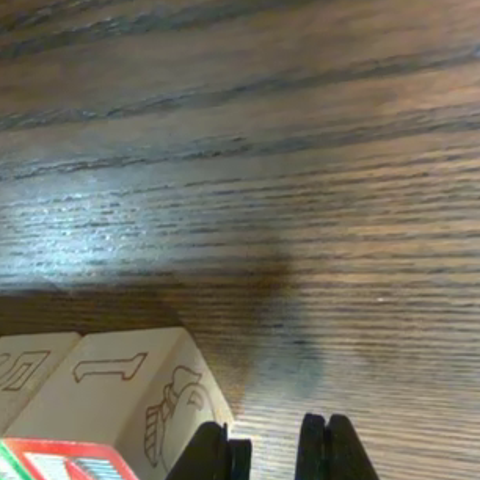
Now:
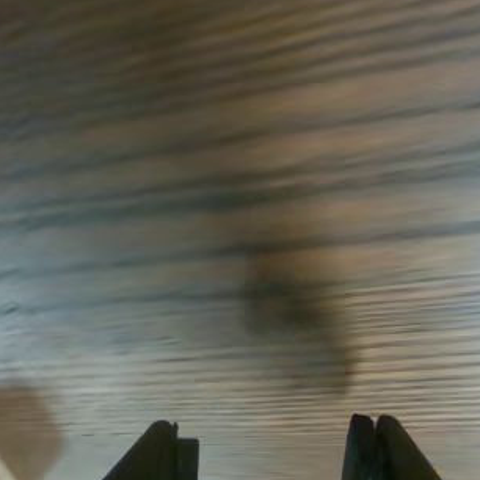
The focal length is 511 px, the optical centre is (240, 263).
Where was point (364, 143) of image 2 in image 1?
out of view
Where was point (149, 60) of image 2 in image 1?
out of view
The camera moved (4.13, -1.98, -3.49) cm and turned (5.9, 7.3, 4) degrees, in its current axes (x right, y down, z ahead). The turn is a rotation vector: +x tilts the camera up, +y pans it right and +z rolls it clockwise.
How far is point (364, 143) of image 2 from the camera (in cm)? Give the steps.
Match in image 1: out of view, so can't triangulate
Depth by eye ≈ 8.1 cm
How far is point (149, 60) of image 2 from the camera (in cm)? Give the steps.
Match in image 1: out of view, so can't triangulate
Depth by eye ≈ 8.1 cm
